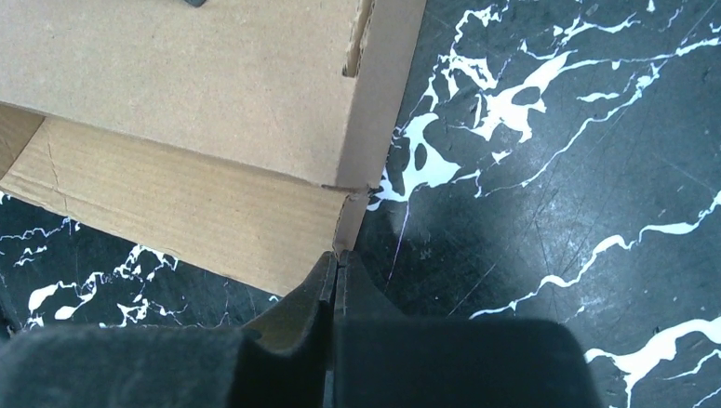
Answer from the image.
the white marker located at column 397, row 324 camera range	no white marker visible
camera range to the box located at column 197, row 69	4.7in
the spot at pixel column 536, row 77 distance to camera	5.6in
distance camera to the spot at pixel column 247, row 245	6.5in
